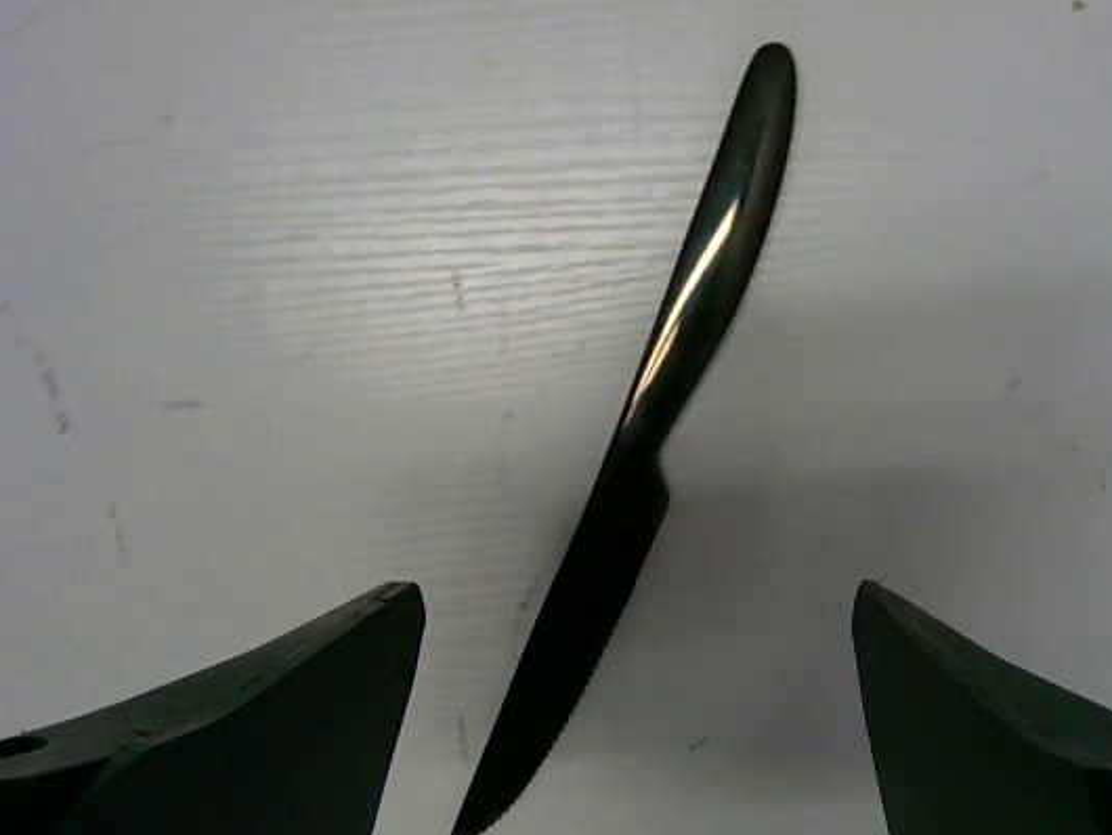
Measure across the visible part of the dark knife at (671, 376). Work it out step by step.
Physical size ≈ 19.8 cm
Opposite edges: (504, 811), (793, 63)
Size in the image = √((793 - 504)² + (811 - 63)²) = 802 px
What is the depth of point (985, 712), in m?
0.09
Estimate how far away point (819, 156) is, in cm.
18.3
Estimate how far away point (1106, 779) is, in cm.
6.6
